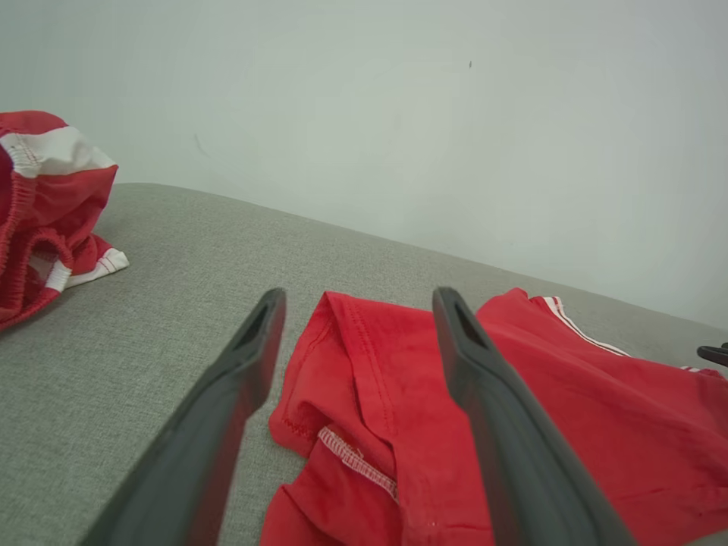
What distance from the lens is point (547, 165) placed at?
0.558 meters

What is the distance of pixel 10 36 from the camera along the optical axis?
487 millimetres

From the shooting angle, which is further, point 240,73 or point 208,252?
point 240,73

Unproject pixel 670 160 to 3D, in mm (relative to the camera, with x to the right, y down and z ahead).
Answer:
(457, -168, 546)

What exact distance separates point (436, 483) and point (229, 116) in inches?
21.63

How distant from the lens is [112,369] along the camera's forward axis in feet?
0.676

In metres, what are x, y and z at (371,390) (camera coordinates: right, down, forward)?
(0.003, 0.066, 0.211)

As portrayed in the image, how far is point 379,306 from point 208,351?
114mm

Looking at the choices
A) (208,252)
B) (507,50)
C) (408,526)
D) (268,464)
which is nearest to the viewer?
(408,526)

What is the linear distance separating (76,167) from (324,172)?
1.236ft

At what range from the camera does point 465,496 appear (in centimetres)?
17.5

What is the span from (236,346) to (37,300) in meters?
0.219

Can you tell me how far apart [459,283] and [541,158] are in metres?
0.287

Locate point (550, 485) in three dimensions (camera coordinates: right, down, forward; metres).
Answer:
(0.028, 0.032, 0.057)

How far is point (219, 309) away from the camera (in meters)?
0.265

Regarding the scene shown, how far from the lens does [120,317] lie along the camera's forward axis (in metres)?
0.238

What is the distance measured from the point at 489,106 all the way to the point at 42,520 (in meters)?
0.591

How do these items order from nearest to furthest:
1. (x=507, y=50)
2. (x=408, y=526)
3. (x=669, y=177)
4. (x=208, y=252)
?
(x=408, y=526) < (x=208, y=252) < (x=507, y=50) < (x=669, y=177)

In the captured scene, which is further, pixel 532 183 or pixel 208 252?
pixel 532 183

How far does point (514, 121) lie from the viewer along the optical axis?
1.729ft

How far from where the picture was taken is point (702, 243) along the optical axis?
1.991 ft

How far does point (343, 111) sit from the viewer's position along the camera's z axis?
0.530 m

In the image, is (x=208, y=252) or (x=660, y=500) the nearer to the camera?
(x=660, y=500)
